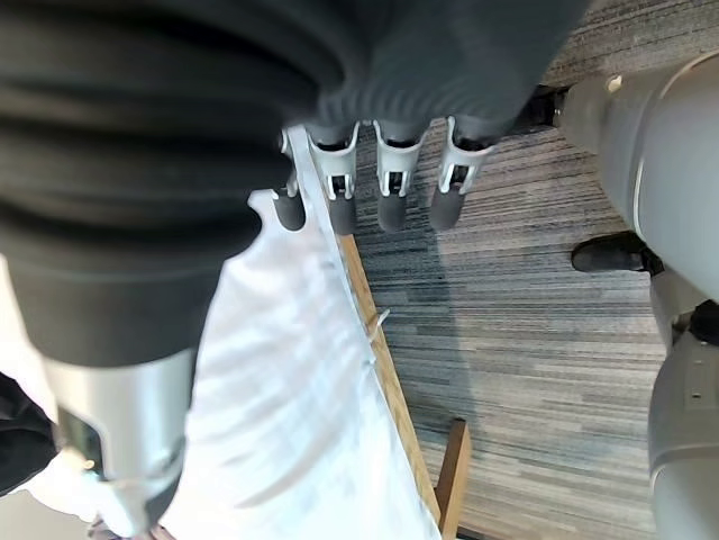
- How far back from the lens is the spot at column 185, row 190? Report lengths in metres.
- Roughly 0.054 m
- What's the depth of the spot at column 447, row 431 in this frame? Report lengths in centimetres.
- Roughly 113.2 cm
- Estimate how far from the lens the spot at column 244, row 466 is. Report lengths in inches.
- Roughly 14.4 in
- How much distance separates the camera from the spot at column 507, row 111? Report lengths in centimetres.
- Roughly 9.3 cm
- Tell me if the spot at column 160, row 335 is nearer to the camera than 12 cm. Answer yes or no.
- Yes
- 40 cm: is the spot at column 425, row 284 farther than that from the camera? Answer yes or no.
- Yes
